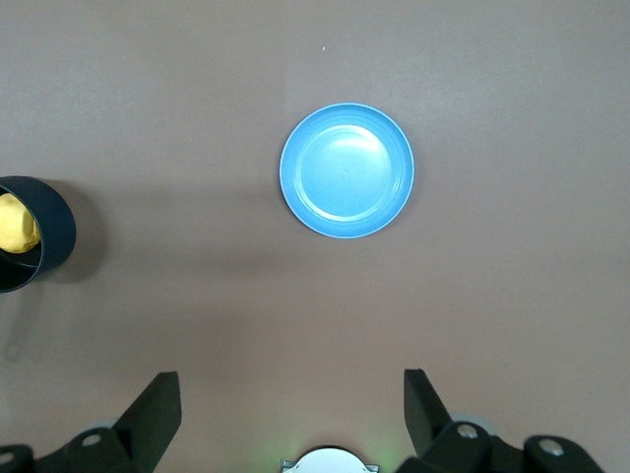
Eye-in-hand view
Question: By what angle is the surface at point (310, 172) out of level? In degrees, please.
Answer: 2

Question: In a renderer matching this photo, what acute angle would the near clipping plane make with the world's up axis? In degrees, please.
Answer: 77

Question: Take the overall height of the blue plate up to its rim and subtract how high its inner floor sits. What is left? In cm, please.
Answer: 1.3

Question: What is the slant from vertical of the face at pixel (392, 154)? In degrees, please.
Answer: 71

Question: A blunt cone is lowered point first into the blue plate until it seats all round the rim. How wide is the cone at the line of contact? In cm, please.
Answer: 18.2

